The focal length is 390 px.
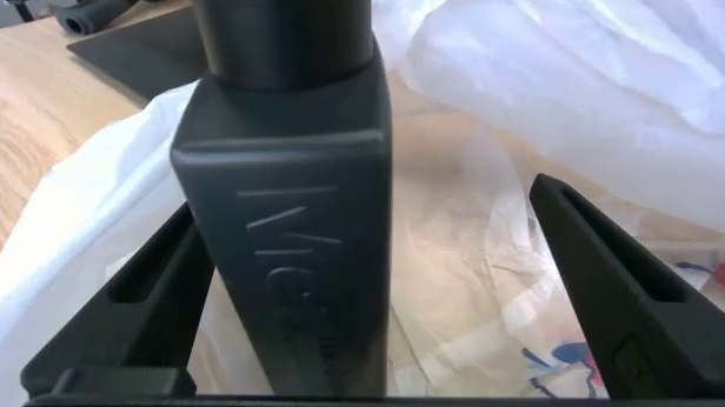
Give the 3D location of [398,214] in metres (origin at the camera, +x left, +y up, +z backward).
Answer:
(-0.016, -0.005, -0.169)

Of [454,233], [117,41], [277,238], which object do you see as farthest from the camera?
[117,41]

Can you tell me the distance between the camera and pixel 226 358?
12.4 centimetres

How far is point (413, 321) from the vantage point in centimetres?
13.6

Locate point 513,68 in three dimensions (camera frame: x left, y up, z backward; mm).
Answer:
(-54, 48, -138)

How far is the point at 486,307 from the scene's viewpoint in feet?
0.453

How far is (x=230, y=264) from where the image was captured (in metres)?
0.066

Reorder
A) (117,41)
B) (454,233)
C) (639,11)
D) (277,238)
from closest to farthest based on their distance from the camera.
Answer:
(277,238) < (639,11) < (454,233) < (117,41)

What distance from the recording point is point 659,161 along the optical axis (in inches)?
5.07

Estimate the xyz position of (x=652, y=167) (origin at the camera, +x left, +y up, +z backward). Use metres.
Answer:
(-0.098, 0.012, -0.130)

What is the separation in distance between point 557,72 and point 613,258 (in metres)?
0.076

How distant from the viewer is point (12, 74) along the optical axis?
0.352 m

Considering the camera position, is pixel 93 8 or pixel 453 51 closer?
pixel 453 51

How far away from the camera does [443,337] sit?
132 millimetres

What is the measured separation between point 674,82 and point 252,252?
0.140 metres

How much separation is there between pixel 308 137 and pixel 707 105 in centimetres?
13.5

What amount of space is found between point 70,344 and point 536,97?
0.490 feet

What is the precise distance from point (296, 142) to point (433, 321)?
10.3cm

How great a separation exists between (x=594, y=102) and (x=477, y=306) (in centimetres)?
8.2

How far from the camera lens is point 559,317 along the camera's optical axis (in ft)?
0.436

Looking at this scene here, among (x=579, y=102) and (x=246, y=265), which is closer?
(x=246, y=265)

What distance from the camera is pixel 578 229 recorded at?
0.322 ft
